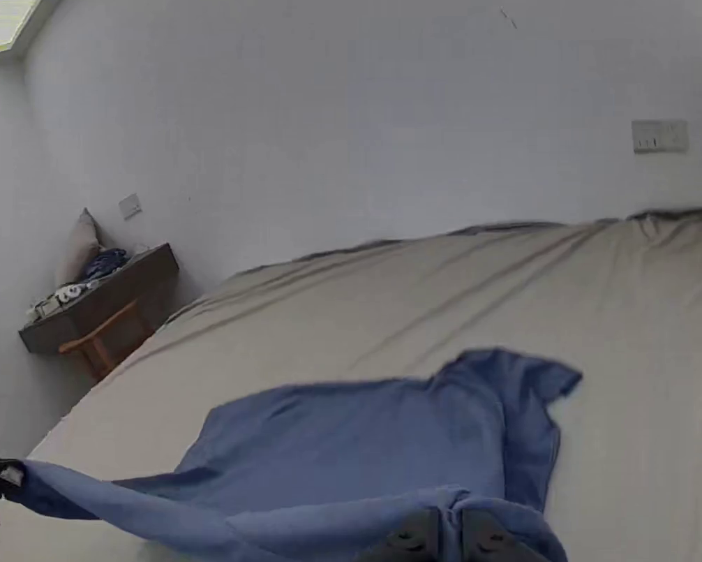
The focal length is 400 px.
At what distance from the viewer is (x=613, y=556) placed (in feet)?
0.773

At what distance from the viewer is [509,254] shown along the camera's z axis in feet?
3.210

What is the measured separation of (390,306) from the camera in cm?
90.1

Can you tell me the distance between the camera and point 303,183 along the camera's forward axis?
56.74 inches

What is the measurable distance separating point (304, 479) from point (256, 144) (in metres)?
1.272

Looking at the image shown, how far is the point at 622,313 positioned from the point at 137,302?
6.056ft

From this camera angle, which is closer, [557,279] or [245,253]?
[557,279]

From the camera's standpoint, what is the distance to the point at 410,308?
85.2 centimetres

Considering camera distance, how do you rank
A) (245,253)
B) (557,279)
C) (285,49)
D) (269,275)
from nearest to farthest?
(557,279)
(285,49)
(269,275)
(245,253)

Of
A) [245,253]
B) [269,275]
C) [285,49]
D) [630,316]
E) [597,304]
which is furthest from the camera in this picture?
[245,253]

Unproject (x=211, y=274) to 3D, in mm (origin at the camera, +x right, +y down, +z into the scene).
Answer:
(-658, -49, 1826)

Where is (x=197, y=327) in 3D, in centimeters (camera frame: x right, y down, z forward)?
(-50.1, 13.1, 124.5)

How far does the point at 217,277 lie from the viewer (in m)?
1.821

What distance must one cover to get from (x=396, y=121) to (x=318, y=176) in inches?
13.48

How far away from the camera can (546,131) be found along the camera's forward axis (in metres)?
1.041

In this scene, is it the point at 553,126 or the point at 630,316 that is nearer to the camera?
the point at 630,316

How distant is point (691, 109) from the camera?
31.63 inches

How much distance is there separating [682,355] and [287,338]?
0.800 meters

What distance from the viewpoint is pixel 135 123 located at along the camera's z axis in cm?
163.9

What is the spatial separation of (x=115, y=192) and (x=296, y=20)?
4.188 ft

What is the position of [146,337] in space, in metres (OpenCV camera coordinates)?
(-1.025, 0.233, 1.828)

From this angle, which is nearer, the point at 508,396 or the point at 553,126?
the point at 508,396

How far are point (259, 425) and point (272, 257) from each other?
1.082m
